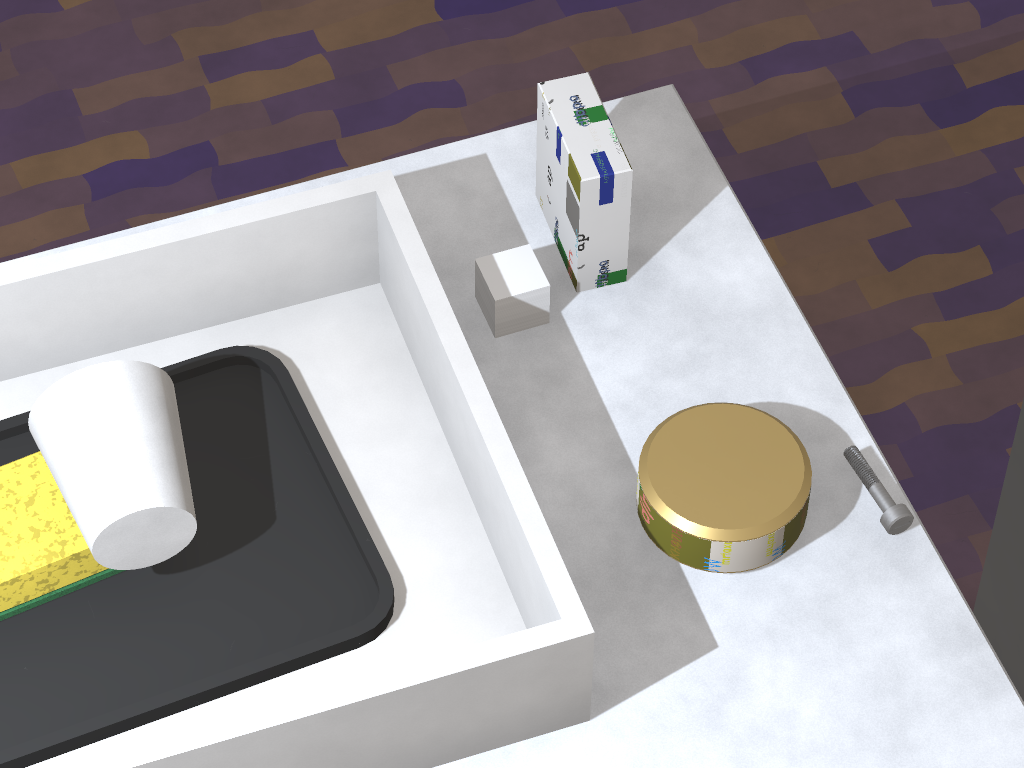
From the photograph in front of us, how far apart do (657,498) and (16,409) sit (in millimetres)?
334

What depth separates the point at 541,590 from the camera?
1.319 meters

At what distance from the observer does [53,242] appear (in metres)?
2.492

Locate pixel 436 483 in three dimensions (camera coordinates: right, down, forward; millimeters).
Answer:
(-38, 50, 1429)

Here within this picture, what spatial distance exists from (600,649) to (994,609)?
0.875m

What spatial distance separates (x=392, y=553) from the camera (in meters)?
1.402

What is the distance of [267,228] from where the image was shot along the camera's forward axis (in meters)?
1.448

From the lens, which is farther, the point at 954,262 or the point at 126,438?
the point at 954,262

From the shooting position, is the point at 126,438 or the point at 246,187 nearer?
the point at 126,438

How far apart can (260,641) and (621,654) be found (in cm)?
17.3

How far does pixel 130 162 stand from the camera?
2552 mm

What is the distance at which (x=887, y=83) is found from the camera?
2.620 meters

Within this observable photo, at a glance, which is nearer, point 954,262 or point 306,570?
point 306,570

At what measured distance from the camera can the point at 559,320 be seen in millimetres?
1500

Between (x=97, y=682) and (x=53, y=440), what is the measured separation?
0.383 ft

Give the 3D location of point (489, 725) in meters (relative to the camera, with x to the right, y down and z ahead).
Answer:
(-0.010, 0.158, 1.319)

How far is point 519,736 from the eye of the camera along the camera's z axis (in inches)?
52.59
